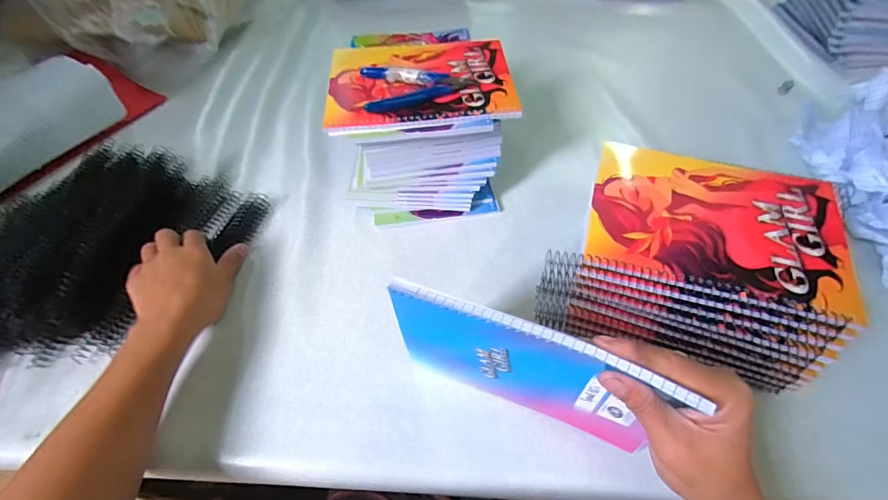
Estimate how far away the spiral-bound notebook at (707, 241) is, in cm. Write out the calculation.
Edges: (592, 191), (853, 260)
Physical span: about 22.8 cm
Span in the image = sqrt((853 - 592)^2 + (260 - 191)^2) = 270 px
Focal length: about 420 px
Depth = focal length * physical span / span in the image = 420 * 22.8 / 270 = 35.5 cm
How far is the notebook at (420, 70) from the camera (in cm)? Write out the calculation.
Edges: (327, 94), (512, 77)
Physical span: about 20.2 cm
Span in the image = sqrt((512 - 327)^2 + (94 - 77)^2) = 186 px
Depth = focal length * physical span / span in the image = 420 * 20.2 / 186 = 45.6 cm
